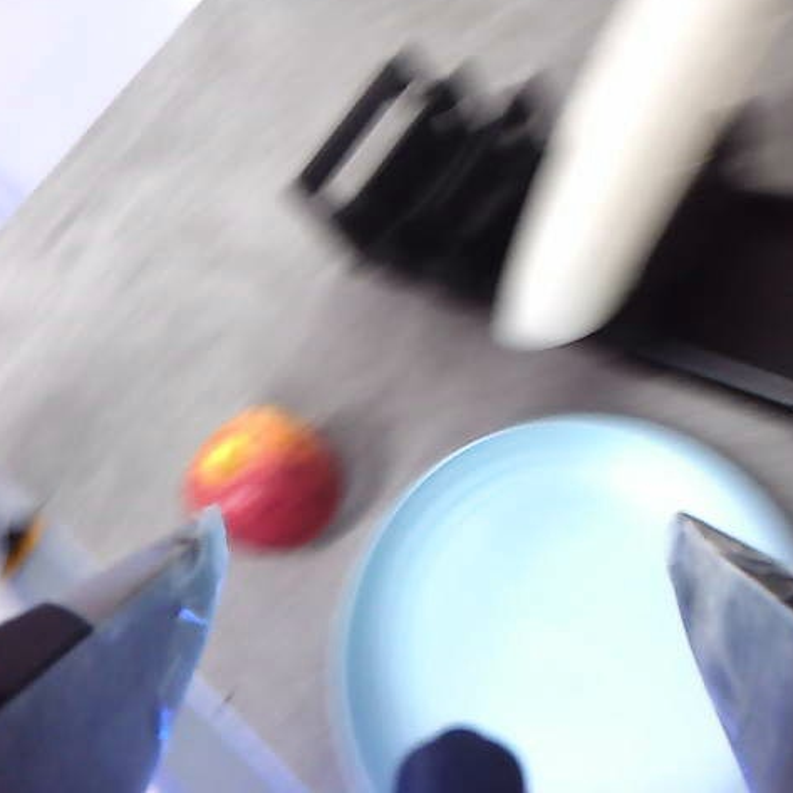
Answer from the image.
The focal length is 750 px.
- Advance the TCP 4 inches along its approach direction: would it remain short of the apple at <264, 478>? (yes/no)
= yes
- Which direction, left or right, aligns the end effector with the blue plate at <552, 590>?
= right
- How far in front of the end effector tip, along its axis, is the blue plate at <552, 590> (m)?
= 0.170
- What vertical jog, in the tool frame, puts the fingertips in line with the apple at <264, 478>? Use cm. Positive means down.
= 10.5
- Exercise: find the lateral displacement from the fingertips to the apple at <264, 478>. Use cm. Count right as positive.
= -9.1
